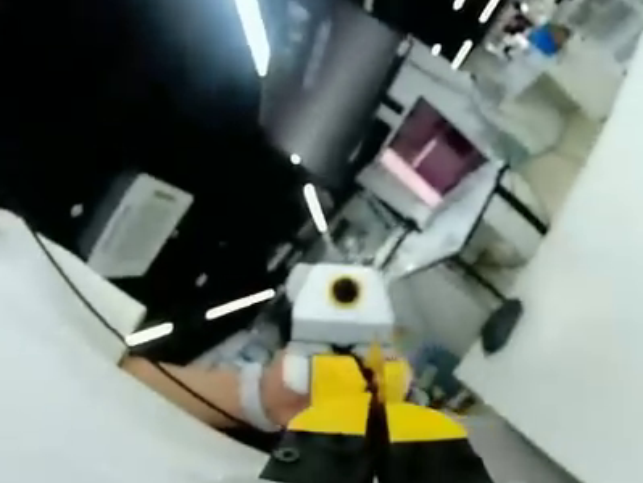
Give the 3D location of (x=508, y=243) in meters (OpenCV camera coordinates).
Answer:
(1.137, 0.015, 1.871)

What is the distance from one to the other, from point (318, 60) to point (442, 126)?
1.069 feet

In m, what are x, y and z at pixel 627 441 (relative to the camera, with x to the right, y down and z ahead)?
(0.225, 0.158, 0.146)

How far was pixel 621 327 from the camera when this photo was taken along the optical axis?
0.23 meters

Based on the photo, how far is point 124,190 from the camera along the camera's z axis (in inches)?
92.81

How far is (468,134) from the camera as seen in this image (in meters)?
0.66

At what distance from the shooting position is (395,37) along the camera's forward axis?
53.7 centimetres

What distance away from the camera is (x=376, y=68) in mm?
622

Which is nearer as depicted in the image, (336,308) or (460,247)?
(336,308)

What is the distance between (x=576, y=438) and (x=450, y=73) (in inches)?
188.15

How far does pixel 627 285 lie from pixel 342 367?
33.7cm

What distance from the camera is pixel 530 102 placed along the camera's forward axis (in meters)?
2.78

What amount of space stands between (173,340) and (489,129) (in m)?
5.12

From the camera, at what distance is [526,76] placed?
245.6 centimetres

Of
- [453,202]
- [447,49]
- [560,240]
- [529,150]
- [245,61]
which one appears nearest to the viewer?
[560,240]

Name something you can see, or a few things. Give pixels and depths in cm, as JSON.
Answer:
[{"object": "monitor", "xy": [429, 145], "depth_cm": 77.2}]

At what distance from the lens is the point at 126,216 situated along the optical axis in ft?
7.44
